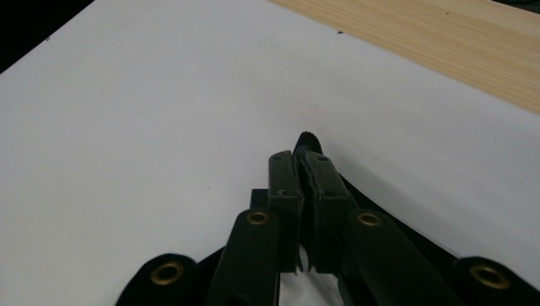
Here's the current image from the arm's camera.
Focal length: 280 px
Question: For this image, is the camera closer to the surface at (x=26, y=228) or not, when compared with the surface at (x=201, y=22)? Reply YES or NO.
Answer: YES

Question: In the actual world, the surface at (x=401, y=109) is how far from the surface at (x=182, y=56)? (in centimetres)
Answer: ~14.7 cm

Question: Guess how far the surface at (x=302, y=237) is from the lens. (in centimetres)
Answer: Its depth is about 8.4 cm.

